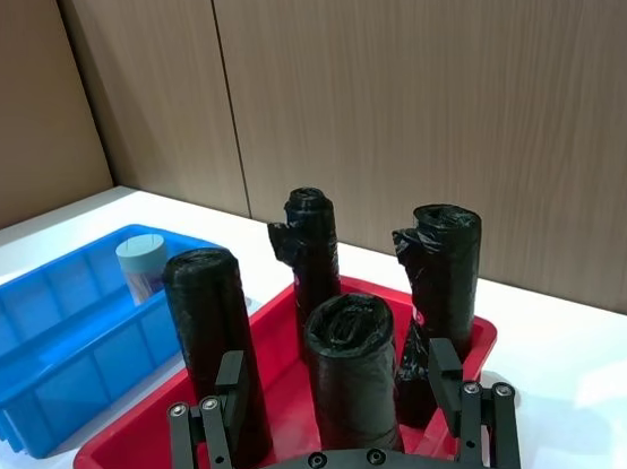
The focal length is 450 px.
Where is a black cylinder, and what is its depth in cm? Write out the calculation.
Position in the image: (350, 329)
Edges: (310, 377), (393, 371)
Size in the image = √((393 − 310)² + (377 − 371)²) = 83 px
True size ≈ 3.8 cm
Depth = focal length × true size / size in the image = 450 × 3.8 / 83 = 20.6 cm
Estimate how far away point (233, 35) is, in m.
0.593
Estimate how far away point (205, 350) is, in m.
0.273
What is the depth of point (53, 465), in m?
0.337
